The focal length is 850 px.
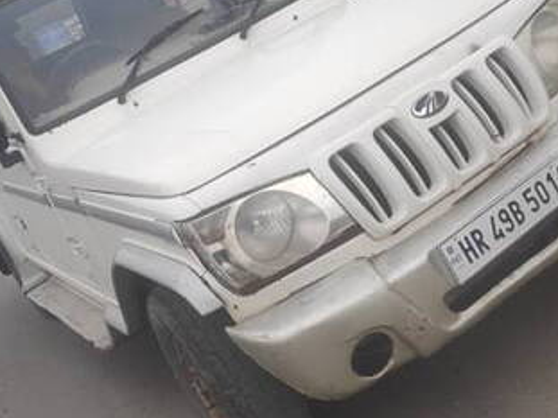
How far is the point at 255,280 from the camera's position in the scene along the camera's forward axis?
103 inches

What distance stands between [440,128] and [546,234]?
528 millimetres

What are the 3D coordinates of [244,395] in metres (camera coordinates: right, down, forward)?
(-0.12, 0.62, 2.85)

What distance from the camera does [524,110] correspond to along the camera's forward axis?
9.55ft

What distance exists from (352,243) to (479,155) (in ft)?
1.71

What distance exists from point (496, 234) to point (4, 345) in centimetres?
422

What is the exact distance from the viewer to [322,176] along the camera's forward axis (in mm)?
2593

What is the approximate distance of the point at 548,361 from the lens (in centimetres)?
329

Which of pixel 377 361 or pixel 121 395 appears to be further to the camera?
pixel 121 395

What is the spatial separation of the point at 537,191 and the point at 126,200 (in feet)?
4.56

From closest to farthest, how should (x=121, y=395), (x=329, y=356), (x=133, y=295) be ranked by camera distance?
1. (x=329, y=356)
2. (x=133, y=295)
3. (x=121, y=395)

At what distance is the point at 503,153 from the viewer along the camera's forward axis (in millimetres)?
2832

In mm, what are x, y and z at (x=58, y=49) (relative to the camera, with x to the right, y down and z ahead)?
(-985, -713, 3722)

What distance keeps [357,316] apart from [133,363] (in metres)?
2.49

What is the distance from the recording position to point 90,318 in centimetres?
406

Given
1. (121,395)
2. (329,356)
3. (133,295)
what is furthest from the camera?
(121,395)

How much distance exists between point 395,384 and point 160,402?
4.18 ft

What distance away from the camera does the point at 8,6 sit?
375cm

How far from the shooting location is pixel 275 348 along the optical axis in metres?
2.55

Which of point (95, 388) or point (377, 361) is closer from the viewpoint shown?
point (377, 361)

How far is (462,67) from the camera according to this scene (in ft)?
9.27

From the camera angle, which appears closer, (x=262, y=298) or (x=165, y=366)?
(x=262, y=298)

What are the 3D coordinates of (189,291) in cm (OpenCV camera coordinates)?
(-29, 26, 269)
